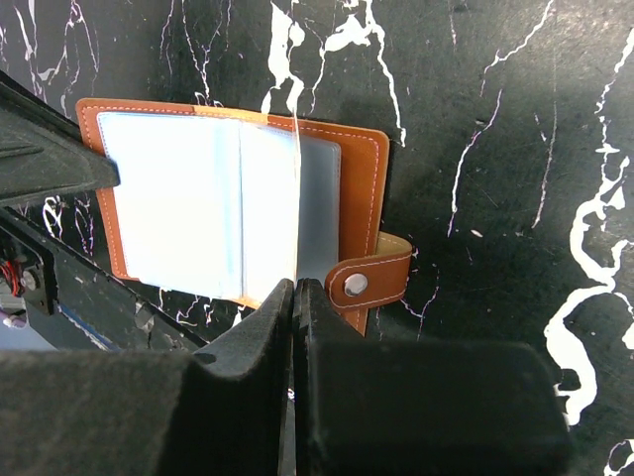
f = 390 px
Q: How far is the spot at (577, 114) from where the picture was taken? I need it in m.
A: 0.120 m
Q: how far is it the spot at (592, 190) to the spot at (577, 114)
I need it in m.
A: 0.025 m
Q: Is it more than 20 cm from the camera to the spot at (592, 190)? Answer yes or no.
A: no
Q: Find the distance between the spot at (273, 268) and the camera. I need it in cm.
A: 19.7 cm
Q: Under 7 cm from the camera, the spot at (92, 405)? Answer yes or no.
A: yes
